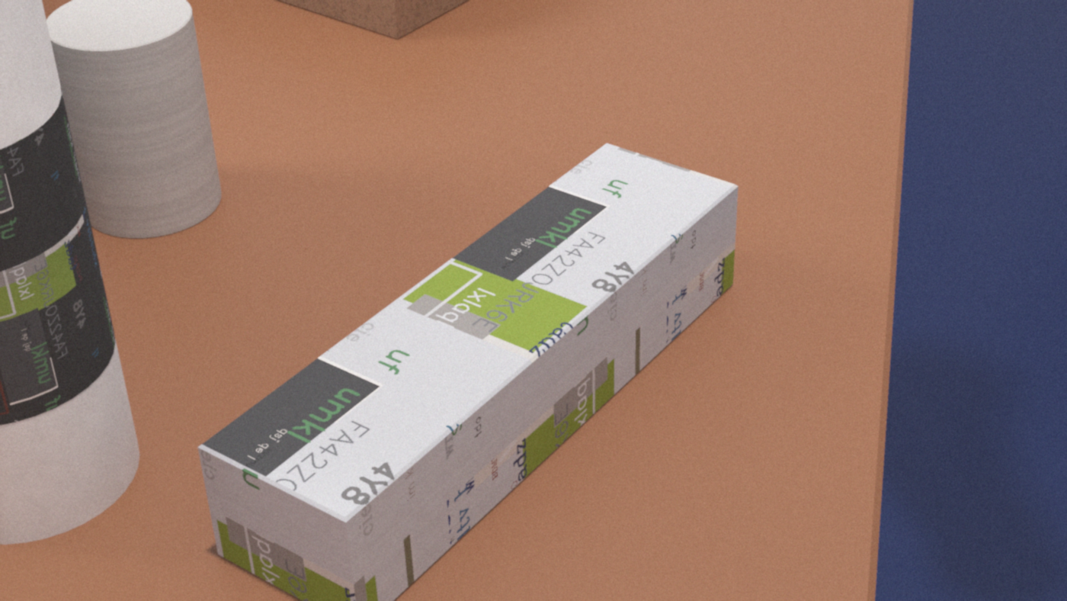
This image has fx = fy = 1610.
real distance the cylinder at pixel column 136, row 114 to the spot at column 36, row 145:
15 centimeters
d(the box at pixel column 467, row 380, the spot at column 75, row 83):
19 centimeters
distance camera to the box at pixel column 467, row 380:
42 centimeters
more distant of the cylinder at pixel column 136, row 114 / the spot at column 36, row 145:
the cylinder at pixel column 136, row 114
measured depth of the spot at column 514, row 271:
46 centimeters
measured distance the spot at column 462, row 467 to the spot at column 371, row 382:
3 centimeters
